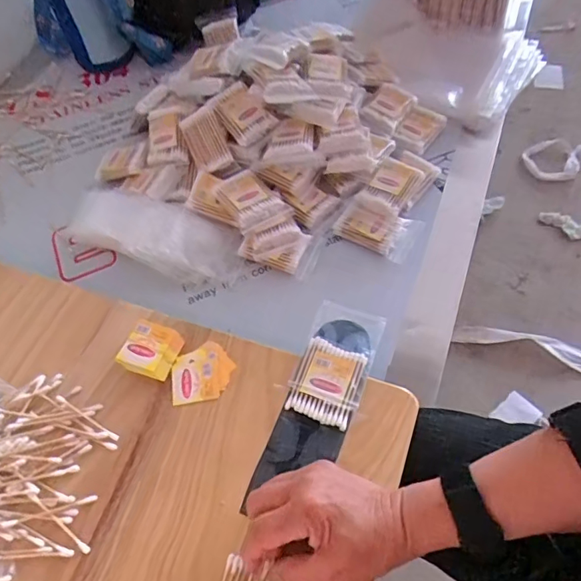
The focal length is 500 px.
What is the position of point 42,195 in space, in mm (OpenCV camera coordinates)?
(-345, -132, 696)

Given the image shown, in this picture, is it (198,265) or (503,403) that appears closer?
(198,265)

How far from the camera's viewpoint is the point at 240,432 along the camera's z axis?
0.435m

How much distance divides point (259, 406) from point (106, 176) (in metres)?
0.397

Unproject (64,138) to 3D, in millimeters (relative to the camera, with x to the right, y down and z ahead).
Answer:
(-333, -225, 739)

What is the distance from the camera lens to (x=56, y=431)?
1.442 feet

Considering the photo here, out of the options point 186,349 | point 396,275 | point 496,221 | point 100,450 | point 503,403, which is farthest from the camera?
point 496,221

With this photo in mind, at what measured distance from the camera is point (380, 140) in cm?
65.5

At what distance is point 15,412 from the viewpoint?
1.458 feet

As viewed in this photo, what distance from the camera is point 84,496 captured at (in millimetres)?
408

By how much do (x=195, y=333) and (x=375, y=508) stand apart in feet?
0.783

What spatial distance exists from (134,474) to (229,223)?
31.5 cm

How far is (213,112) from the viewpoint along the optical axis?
0.619 meters

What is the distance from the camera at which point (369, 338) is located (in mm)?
475

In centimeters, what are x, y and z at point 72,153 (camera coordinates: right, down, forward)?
(-31.8, -20.0, 73.0)

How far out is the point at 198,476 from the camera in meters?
0.413

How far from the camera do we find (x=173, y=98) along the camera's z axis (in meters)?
0.689

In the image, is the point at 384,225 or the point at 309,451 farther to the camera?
the point at 384,225

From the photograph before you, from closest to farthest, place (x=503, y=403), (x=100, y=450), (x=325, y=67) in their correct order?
(x=100, y=450) < (x=325, y=67) < (x=503, y=403)

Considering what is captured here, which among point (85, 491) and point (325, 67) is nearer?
point (85, 491)

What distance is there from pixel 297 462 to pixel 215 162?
38.9cm

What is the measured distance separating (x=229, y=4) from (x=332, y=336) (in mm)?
591

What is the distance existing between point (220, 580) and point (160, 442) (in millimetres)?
122
